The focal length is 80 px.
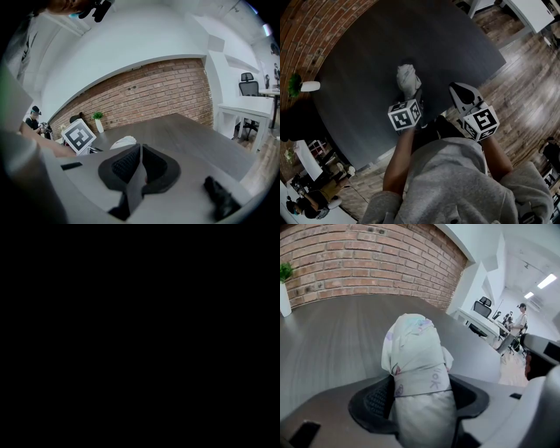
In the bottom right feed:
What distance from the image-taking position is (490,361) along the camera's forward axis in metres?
0.26

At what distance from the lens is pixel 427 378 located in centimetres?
8.1

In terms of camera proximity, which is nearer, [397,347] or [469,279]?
[397,347]

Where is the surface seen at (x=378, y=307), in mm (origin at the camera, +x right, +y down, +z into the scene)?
(-210, -146, 361)

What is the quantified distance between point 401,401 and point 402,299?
61.4 centimetres

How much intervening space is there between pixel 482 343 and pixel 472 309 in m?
2.05

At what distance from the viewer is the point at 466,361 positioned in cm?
22.8

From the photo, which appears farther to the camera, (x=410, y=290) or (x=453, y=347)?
(x=410, y=290)

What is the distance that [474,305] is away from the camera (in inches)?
72.06

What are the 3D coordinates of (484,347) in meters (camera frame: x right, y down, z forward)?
(0.323, 0.059, 0.333)

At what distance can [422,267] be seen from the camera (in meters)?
0.58

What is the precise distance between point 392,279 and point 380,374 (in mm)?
661

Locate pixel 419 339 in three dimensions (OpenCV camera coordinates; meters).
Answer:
(-0.001, 0.005, 0.101)

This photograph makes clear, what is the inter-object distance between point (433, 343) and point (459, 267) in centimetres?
124.8

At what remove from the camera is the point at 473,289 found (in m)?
0.95

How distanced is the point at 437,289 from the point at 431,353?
0.97m

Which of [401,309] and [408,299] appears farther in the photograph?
[408,299]

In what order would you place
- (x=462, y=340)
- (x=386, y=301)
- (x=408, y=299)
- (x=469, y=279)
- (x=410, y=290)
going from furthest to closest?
(x=469, y=279) > (x=410, y=290) > (x=408, y=299) > (x=386, y=301) > (x=462, y=340)

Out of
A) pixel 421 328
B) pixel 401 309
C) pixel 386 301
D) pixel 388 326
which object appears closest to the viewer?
pixel 421 328

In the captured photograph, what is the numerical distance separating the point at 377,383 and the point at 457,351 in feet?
0.82

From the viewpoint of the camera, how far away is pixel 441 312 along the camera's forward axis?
0.55 metres

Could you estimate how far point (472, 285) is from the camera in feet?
2.89

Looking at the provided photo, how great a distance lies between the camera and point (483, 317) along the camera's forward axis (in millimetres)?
1200
